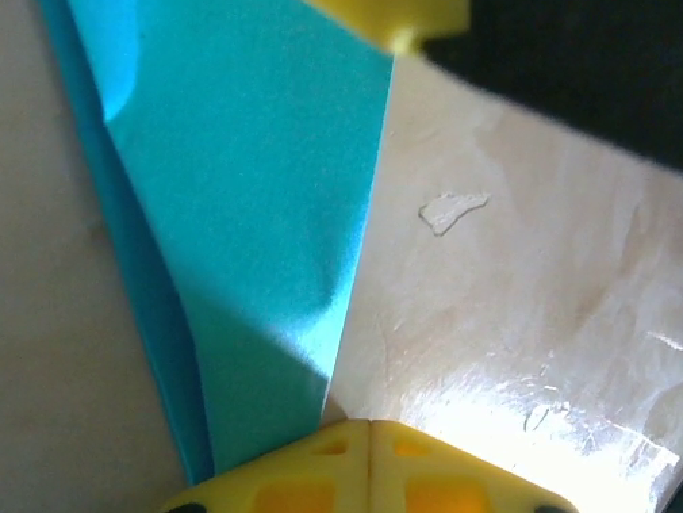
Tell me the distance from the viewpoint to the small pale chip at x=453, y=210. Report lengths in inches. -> Around 4 inches.
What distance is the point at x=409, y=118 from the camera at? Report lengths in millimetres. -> 79 millimetres, roughly.
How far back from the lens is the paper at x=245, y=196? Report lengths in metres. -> It's 0.06 metres away.
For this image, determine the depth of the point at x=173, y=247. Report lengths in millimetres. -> I'd estimate 61 millimetres.
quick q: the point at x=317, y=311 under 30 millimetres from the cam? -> No.
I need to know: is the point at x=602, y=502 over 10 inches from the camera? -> No.
